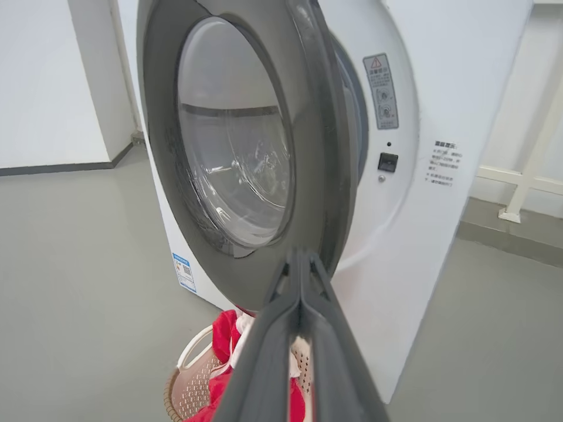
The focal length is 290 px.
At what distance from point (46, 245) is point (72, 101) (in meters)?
0.838

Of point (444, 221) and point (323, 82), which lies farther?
point (444, 221)

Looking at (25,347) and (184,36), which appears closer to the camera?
(184,36)

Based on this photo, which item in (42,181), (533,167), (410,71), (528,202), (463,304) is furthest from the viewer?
(42,181)

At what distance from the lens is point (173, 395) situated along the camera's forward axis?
434 millimetres

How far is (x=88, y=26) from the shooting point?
1409mm

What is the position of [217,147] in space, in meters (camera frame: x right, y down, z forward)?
(-0.119, -0.116, 0.533)

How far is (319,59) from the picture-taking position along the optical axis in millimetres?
194

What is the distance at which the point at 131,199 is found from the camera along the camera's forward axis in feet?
4.232

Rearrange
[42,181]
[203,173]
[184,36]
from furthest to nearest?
[42,181] > [203,173] > [184,36]

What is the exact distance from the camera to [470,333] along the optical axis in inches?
26.99

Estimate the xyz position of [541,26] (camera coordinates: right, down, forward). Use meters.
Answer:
(0.799, -0.570, 0.820)

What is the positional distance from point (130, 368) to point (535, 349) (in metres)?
0.918

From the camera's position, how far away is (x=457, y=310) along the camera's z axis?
2.463 feet

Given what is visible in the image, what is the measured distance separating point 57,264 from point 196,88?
795 mm

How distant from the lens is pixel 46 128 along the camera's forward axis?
1428 millimetres

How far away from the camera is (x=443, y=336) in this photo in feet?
2.222

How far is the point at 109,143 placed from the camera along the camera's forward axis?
1629 mm

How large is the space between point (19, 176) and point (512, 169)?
234.8 centimetres

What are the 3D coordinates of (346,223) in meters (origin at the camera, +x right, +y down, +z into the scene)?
(0.052, 0.011, 0.233)

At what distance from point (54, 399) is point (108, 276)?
37.1 centimetres

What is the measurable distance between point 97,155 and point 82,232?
2.325 feet

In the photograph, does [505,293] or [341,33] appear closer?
[341,33]
